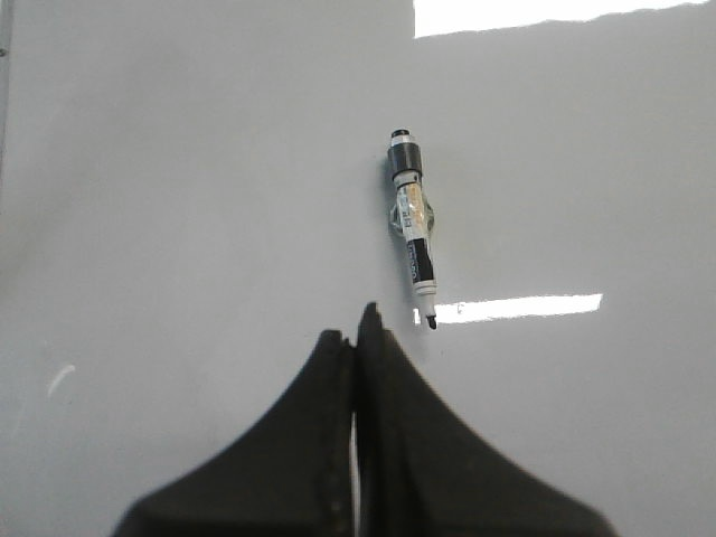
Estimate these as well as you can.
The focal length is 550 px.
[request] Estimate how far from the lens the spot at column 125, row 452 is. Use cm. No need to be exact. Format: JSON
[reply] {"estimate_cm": 35}
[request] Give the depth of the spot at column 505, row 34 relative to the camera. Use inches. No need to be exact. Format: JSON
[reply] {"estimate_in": 16}
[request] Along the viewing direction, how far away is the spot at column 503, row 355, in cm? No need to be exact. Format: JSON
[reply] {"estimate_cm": 36}
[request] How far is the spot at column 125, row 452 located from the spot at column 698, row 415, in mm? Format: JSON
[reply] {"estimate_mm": 361}
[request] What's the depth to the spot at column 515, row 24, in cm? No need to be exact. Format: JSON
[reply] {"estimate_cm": 40}
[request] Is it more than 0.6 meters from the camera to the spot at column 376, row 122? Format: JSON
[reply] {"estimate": false}
